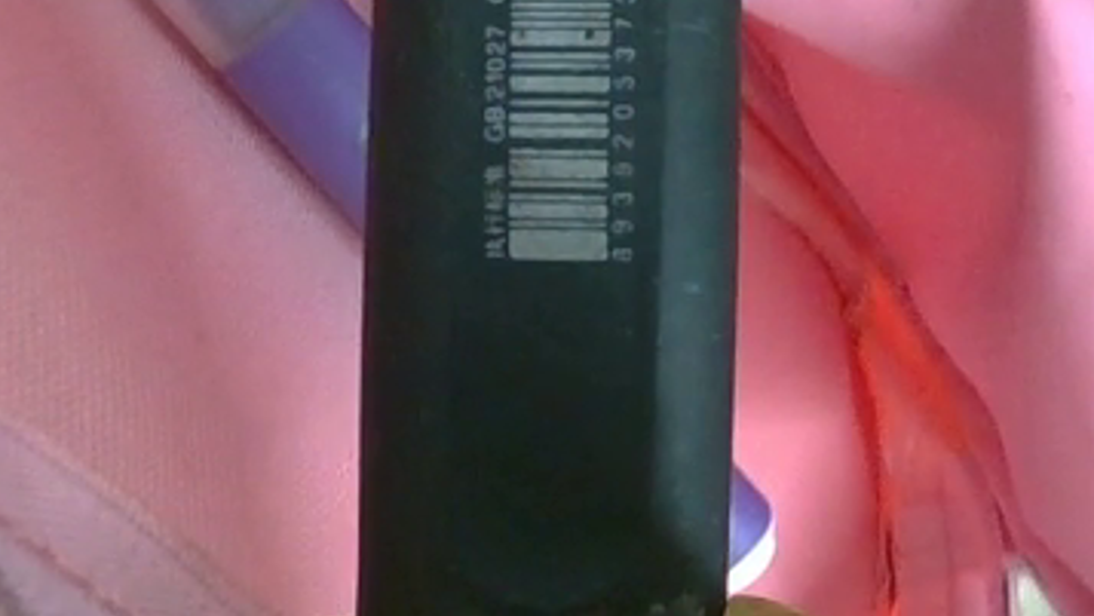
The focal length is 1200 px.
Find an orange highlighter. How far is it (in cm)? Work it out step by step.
Position in the image: (550, 240)
Edges: (367, 323), (731, 331)
Size in the image = sqrt((731 - 367)**2 + (331 - 323)**2) = 364 px
Actual size ~ 2.6 cm
Depth = focal length * actual size / size in the image = 1200 * 2.6 / 364 = 8.6 cm
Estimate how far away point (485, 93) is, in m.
0.08
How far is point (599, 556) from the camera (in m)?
0.08
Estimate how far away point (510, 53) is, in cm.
8.1
